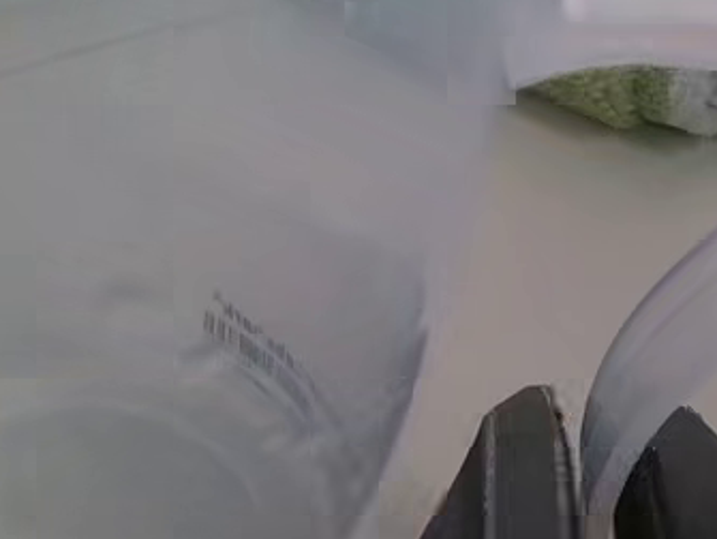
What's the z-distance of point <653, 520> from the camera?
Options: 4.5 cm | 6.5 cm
6.5 cm
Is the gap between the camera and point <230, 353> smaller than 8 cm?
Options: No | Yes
No
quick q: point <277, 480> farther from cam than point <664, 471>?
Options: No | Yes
Yes
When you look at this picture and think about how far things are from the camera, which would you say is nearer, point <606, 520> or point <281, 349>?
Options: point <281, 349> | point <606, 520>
point <606, 520>
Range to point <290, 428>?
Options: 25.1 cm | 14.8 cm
14.8 cm
